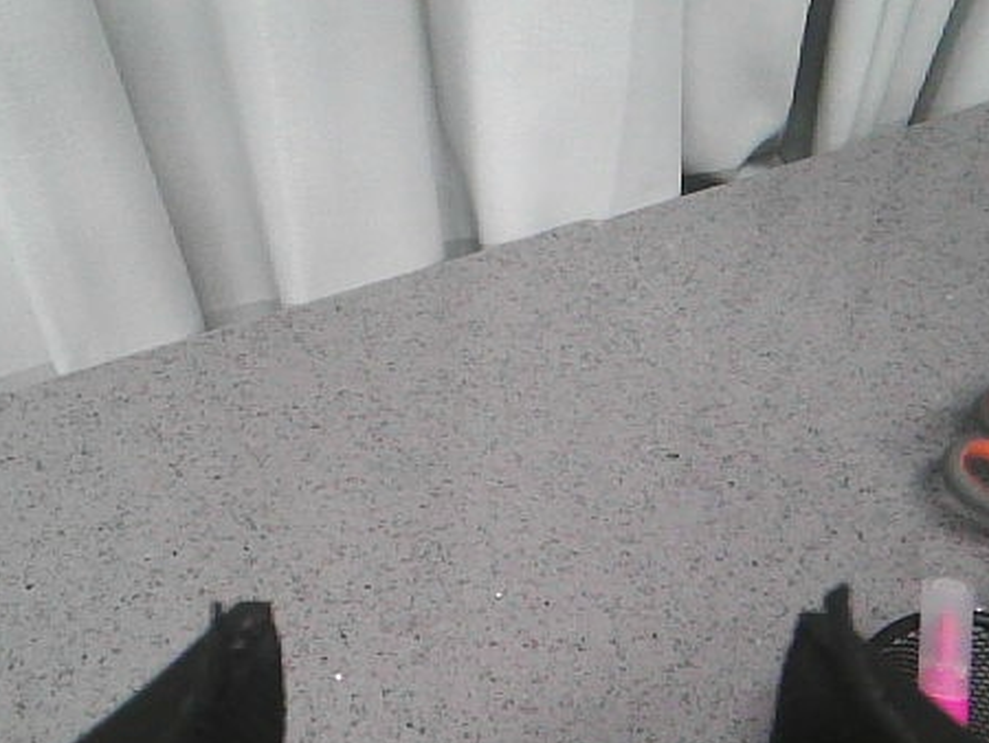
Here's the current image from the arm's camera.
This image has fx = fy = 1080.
- fingertips to the pink pen under 61 centimeters? Yes or no?
- Yes.
